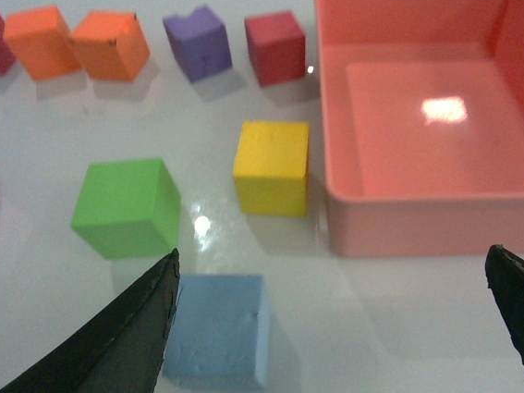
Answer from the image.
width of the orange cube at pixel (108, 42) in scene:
9.0 cm.
